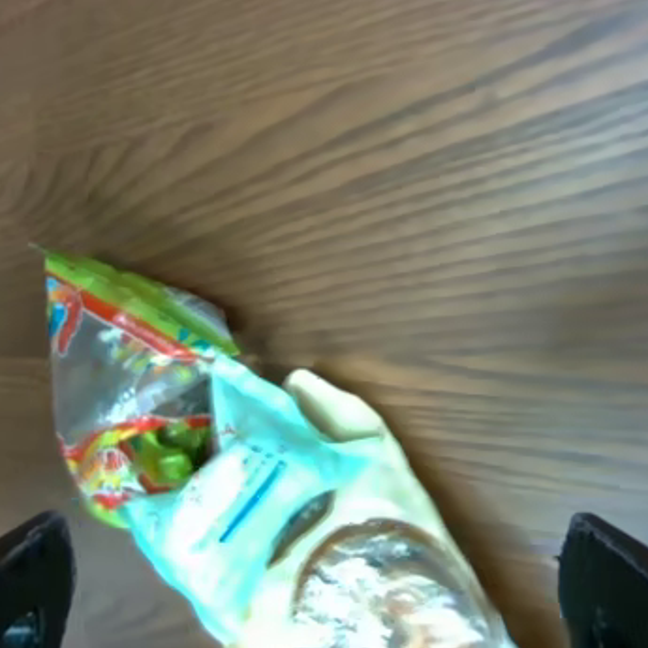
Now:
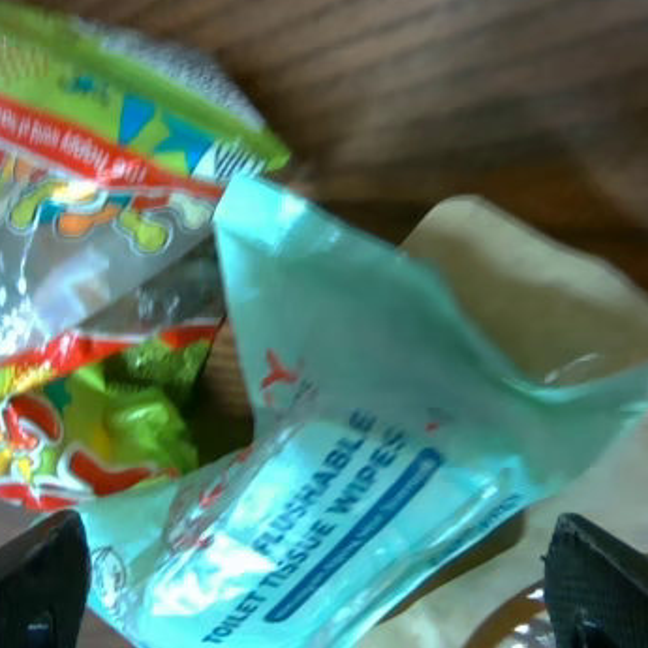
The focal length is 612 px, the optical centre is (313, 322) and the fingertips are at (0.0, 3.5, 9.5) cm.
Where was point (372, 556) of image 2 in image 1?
[254, 511]
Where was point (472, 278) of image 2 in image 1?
[305, 400]
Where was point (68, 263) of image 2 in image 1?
[151, 385]
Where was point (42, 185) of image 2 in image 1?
[147, 354]
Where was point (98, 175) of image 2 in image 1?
[169, 353]
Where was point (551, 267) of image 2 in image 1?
[336, 398]
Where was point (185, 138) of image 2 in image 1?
[201, 342]
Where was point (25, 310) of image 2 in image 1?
[132, 403]
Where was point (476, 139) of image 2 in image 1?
[316, 344]
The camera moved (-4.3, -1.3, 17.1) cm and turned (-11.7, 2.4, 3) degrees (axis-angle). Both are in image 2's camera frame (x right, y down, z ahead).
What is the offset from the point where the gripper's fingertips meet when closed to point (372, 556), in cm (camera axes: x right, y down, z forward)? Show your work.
Same point in image 1: (254, 511)
Lens distortion: small
With the camera's turn undone = (254, 511) rotated by (11.7, -2.4, -3) degrees = (237, 384)
Shift in y = 384 - 556 = -172 px
Pixels from centre = 384 - 322 = 62 px
Depth = (focal length · move down - pixels from centre · move ahead) / shift = (612 · (-1.3) - 62 · 17.1) / (-172) = (-795.6 - 1060.2) / (-172) = -1855.8 / (-172) = 10.8 cm
Right of the camera = (x - centre x) · depth / focal length = (372 - 313) · 10.8 / 612 = 1.0 cm
Down from the camera = (y - centre y) · depth / focal length = (556 - 322) · 10.8 / 612 = 4.1 cm
From the fingertips = (right, down, depth) - fingertips = (1.0, 4.1, 10.8) - (0.0, 3.5, 9.5) = (1.0, 0.6, 1.3) cm
Between the fingers? maybe
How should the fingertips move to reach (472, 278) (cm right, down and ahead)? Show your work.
Same point in image 1: (305, 400)
Lens distortion: small
With the camera's turn undone = (305, 400) rotated by (11.7, -2.4, -3) degrees = (280, 276)
Shift in x = 280 - 472 = -192 px
Pixels from centre = 280 - 313 = -33 px
Depth = (focal length · move right - pixels from centre · move ahead) / shift = (612 · (-4.3) - (-33) · 17.1) / (-192) = (-2631.6 - (-564.3)) / (-192) = -2067.3 / (-192) = 10.8 cm
Right of the camera = (x - centre x) · depth / focal length = (472 - 313) · 10.8 / 612 = 2.8 cm
Down from the camera = (y - centre y) · depth / focal length = (278 - 322) · 10.8 / 612 = -0.8 cm
From the fingertips = (right, down, depth) - fingertips = (2.8, -0.8, 10.8) - (0.0, 3.5, 9.5) = (2.8, -4.3, 1.3) cm
Between the fingers? no
